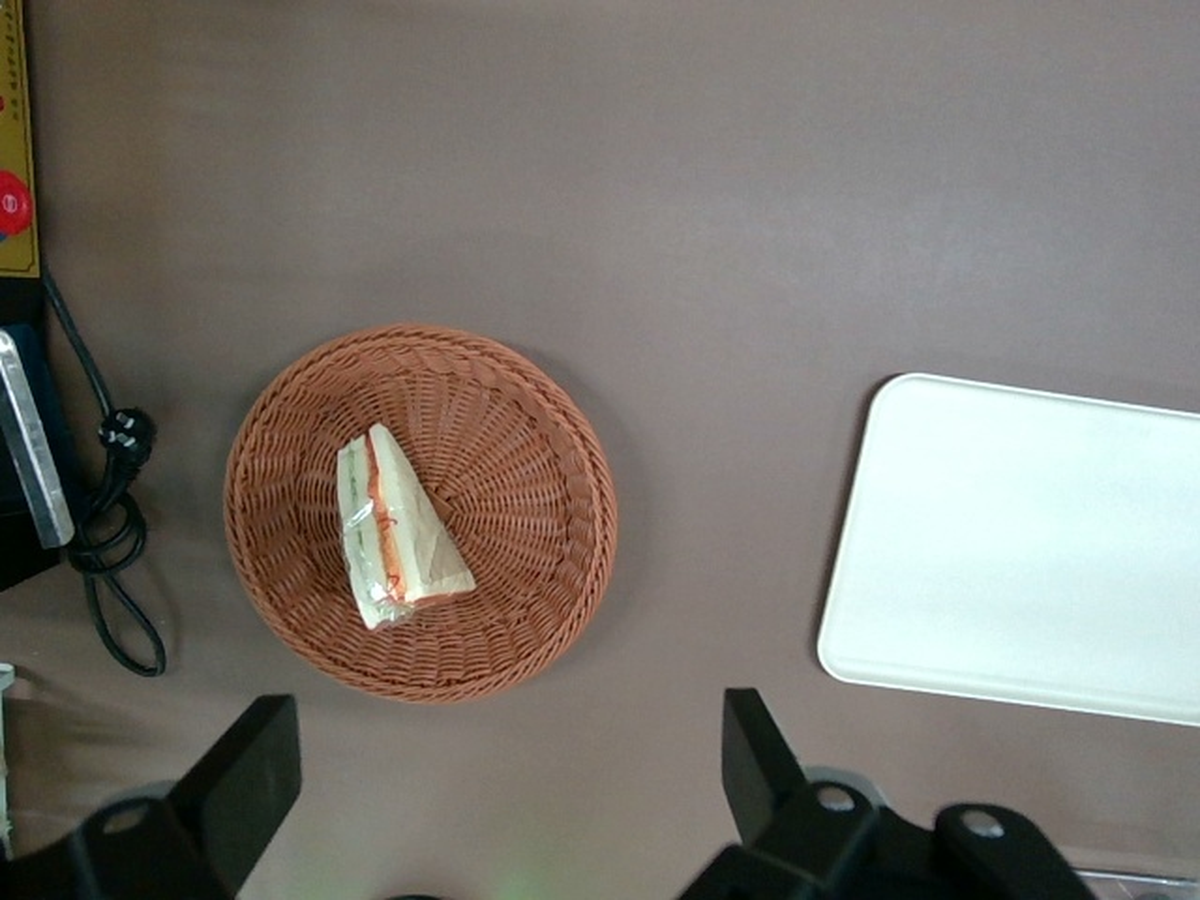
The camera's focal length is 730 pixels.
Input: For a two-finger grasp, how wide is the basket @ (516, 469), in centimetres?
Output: 29.0 cm.
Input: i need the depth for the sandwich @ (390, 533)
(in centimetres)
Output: 49.6 cm.
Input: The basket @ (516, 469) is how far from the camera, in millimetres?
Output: 568 mm.
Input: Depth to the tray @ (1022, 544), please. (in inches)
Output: 23.5 in.
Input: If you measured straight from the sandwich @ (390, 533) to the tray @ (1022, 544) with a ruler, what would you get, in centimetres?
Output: 50.1 cm.
